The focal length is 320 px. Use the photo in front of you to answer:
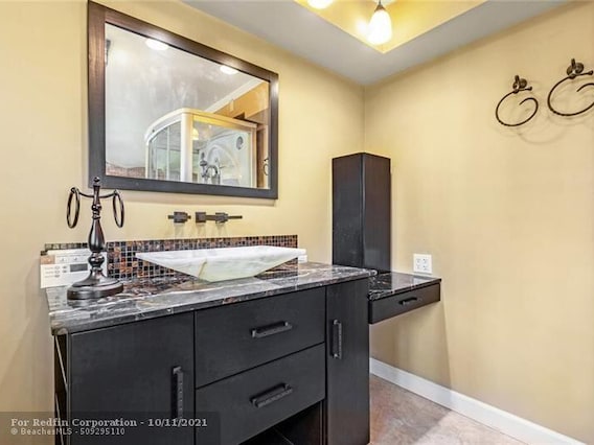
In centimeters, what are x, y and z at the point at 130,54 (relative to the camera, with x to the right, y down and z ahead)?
(-74, -75, 142)

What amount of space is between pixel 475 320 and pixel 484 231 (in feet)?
1.76

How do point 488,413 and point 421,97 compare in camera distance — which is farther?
point 421,97

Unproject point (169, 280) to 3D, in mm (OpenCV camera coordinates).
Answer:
(-538, 246, 1346)

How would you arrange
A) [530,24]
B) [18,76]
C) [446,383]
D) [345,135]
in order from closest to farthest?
1. [18,76]
2. [530,24]
3. [446,383]
4. [345,135]

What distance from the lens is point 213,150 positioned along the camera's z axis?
1672mm

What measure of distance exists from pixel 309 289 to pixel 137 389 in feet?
2.18

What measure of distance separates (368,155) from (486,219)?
0.81 metres

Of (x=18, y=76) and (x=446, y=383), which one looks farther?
(x=446, y=383)

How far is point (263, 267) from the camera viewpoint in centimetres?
133

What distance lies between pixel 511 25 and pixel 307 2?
3.70 ft

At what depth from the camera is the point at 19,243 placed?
1179 millimetres

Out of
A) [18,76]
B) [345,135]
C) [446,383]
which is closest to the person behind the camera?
[18,76]

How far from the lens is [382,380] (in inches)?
91.6

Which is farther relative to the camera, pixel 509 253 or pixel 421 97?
pixel 421 97

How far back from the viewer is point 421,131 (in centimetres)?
214

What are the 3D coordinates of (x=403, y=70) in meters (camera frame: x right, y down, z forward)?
(0.75, -1.07, 2.23)

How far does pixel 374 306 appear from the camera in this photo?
1604mm

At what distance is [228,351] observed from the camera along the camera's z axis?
104 centimetres

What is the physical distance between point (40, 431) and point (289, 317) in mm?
1060

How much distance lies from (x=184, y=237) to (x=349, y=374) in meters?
1.02

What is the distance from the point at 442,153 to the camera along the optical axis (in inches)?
80.0

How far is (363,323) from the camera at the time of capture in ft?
5.05
